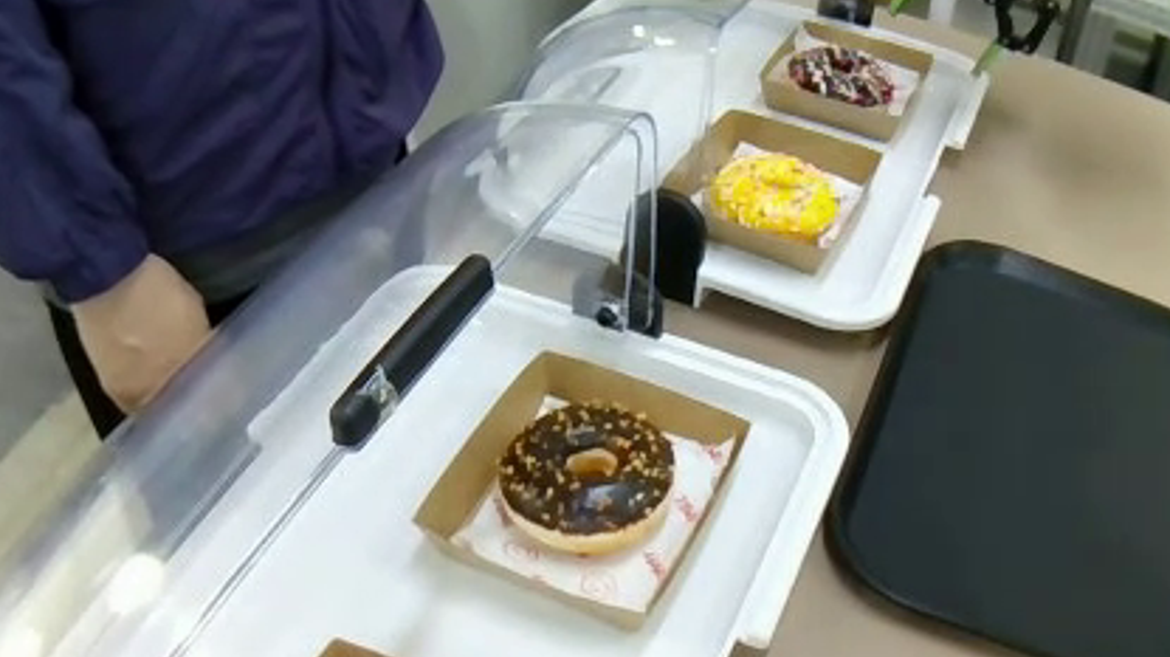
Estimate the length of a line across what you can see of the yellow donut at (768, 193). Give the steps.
Real span ≈ 9.0 cm
Opposite edges: (715, 181), (839, 206)
Span in the image = √((839 - 715)² + (206 - 181)²) = 126 px
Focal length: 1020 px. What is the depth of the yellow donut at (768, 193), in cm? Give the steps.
Distance from the camera = focal length × real span / span in the image = 1020 × 9.0 / 126 = 72.9 cm
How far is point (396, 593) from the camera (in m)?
0.505
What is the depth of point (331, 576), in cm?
51.0
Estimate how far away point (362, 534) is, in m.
0.529
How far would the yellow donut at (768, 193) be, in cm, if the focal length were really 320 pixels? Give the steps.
Distance from the camera = focal length × real span / span in the image = 320 × 9.0 / 126 = 22.9 cm
